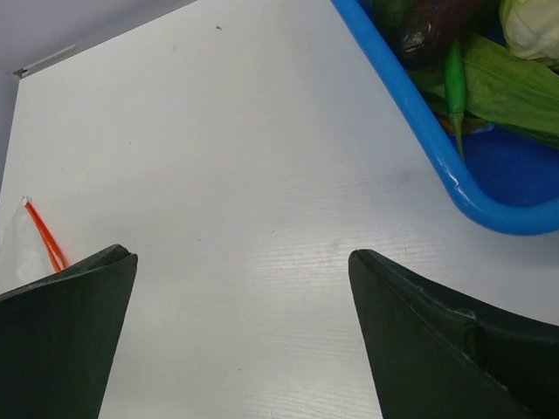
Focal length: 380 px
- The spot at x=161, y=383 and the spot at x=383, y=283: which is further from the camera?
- the spot at x=161, y=383
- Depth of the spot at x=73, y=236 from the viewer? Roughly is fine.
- around 600 millimetres
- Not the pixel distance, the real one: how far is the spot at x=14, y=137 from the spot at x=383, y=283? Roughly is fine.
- around 879 millimetres
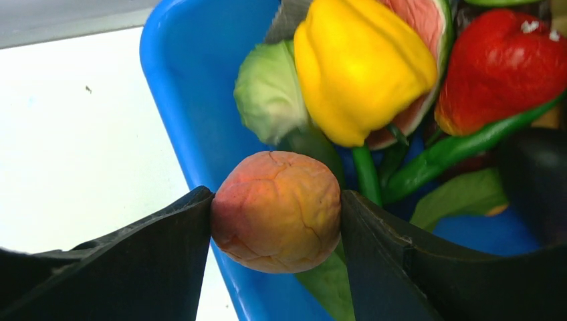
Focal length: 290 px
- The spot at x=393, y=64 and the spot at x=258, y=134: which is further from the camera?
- the spot at x=258, y=134
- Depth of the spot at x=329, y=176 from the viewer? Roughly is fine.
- around 138 millimetres
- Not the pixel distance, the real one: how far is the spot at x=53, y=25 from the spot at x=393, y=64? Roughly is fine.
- around 437 millimetres
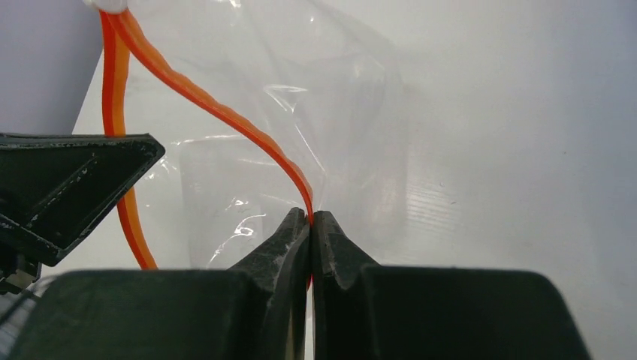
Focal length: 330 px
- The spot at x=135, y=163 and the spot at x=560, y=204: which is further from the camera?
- the spot at x=560, y=204
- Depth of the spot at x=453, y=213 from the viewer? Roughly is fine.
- around 340 millimetres
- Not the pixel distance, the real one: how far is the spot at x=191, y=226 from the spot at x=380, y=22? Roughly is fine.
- around 367 millimetres
